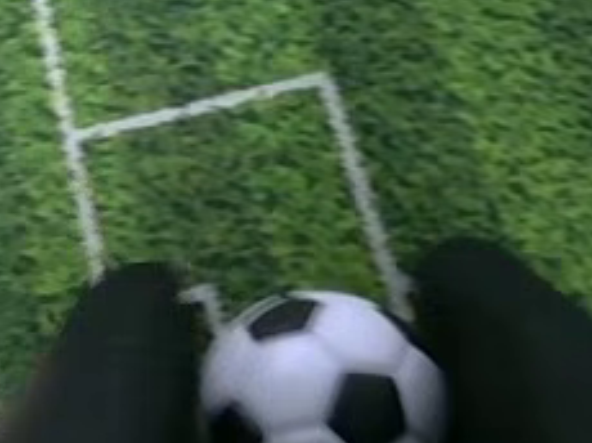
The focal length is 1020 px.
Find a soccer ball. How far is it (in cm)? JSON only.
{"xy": [328, 421], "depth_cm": 8.0}
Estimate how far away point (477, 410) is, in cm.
7.9
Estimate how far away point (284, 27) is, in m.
0.12
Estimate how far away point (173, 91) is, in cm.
11.7
